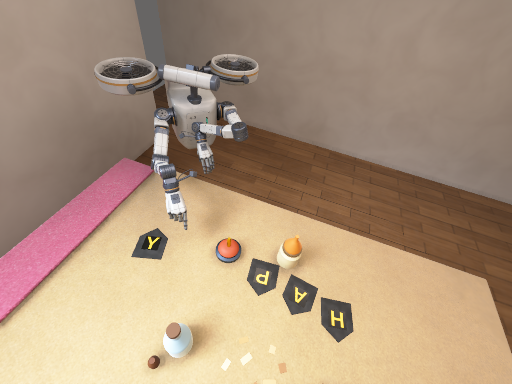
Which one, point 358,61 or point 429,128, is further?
point 429,128

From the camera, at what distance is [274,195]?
7.826 ft

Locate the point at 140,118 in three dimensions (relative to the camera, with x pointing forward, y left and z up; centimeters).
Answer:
(237.3, 114.8, 73.0)

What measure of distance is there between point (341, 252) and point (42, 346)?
4.041 ft

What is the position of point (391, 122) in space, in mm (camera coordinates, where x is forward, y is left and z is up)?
(2562, -1454, 746)

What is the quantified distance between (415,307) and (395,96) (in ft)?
6.880

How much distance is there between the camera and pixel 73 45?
156.4 centimetres

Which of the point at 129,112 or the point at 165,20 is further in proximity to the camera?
the point at 165,20

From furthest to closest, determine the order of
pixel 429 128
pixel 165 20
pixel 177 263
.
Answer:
pixel 165 20 > pixel 429 128 > pixel 177 263

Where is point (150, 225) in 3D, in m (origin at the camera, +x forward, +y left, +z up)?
(1.170, 0.517, -0.164)

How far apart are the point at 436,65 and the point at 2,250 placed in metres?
3.628

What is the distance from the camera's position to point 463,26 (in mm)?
1896

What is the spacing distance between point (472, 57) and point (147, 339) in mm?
2983

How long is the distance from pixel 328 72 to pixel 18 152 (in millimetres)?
2597

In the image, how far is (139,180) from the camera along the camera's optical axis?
133.1cm

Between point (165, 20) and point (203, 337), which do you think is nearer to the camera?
point (203, 337)

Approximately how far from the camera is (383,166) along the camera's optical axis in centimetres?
292.4

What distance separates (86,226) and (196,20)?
2.444 meters

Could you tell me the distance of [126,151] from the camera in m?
2.338

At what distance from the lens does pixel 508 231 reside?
95.60 inches

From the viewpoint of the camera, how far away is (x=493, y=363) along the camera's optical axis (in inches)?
36.79

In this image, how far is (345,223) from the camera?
2250 millimetres

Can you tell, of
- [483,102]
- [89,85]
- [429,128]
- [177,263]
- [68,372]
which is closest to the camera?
[68,372]
